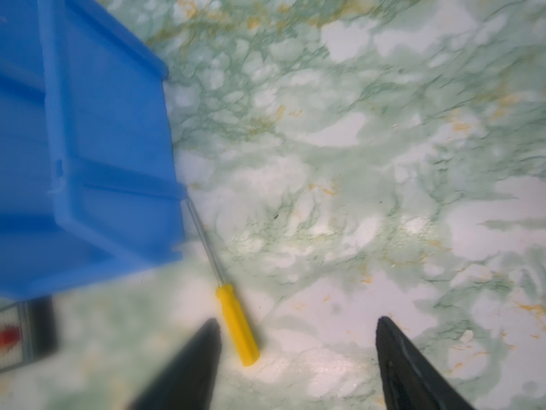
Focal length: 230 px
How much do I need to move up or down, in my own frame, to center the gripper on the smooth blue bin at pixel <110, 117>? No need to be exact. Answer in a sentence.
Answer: The vertical component of the smooth blue bin at pixel <110, 117>'s offset from the gripper axis, in the wrist image, is 6 cm up.
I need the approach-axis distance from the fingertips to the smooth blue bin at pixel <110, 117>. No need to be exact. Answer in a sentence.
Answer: The forward distance from the fingertips along the tool axis to the smooth blue bin at pixel <110, 117> is 13 cm.
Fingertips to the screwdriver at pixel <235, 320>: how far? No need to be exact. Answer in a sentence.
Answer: The screwdriver at pixel <235, 320> sits 13 cm from the gripper's fingertips.
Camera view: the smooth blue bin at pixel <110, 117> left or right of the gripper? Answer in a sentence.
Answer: With respect to the fingers, the smooth blue bin at pixel <110, 117> is located on the left.
